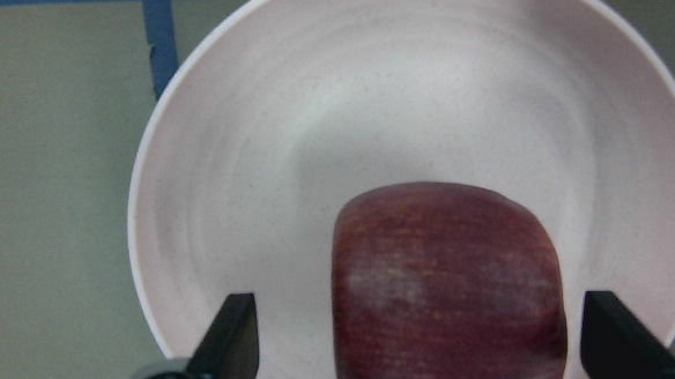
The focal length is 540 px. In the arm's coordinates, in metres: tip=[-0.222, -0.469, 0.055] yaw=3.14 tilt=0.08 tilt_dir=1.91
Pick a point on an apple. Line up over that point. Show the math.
Apple: at (451, 333)
Going straight down, the gripper lands at: (418, 307)
Gap right in the image ≈ 0.006 m
Gap up in the image ≈ 0.007 m, after correcting for the viewing angle (in raw pixels, the point is below the landing spot)
Image right, in the arm's axes = (cos(yaw), sin(yaw)) = (cos(3.14), sin(3.14)) = (-1.000, 0.002)
Image up, in the arm's axes = (-sin(yaw), cos(yaw)) = (-0.002, -1.000)
Move = gap right × image right + gap up × image up = 0.006 × (-1.000, 0.002) + 0.007 × (-0.002, -1.000) = (-0.006, -0.007) m
New position = tip + move = (-0.222, -0.469) + (-0.006, -0.007) = (-0.228, -0.476) m
Distance to move = √((-0.006)² + (-0.007)²) = 0.009 m
Lined up before moving (within 0.02 m)? 0.009 < 0.02, so yes
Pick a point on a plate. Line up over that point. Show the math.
Plate: at (412, 62)
Going straight down, the gripper lands at: (418, 307)
Gap right in the image ≈ 0.001 m
Gap up in the image ≈ 0.067 m
Image right, in the arm's axes = (cos(yaw), sin(yaw)) = (cos(3.14), sin(3.14)) = (-1.000, 0.002)
Image up, in the arm's axes = (-sin(yaw), cos(yaw)) = (-0.002, -1.000)
Move = gap right × image right + gap up × image up = 0.001 × (-1.000, 0.002) + 0.067 × (-0.002, -1.000) = (-0.001, -0.067) m
New position = tip + move = (-0.222, -0.469) + (-0.001, -0.067) = (-0.223, -0.536) m
Distance to move = √((-0.001)² + (-0.067)²) = 0.067 m
Lined up before moving (within 0.02 m)? 0.067 ≥ 0.02, so no
